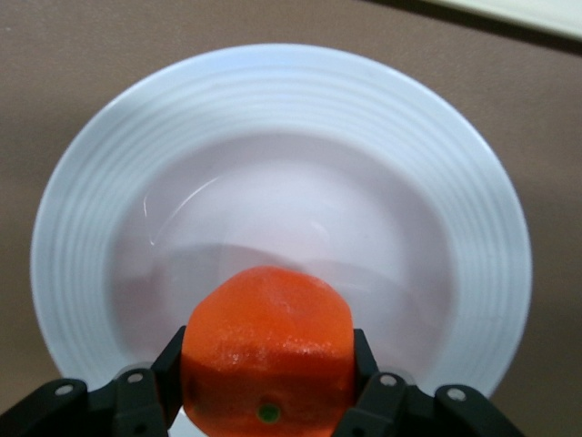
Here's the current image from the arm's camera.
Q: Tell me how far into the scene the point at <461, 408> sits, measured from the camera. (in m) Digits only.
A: 0.097
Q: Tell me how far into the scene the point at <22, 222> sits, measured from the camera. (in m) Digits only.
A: 0.178
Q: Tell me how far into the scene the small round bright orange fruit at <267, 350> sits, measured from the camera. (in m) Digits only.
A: 0.114
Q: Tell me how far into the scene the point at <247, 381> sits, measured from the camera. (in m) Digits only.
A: 0.113
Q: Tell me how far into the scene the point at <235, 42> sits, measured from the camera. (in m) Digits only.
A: 0.153
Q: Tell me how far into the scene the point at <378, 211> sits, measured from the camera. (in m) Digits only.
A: 0.160
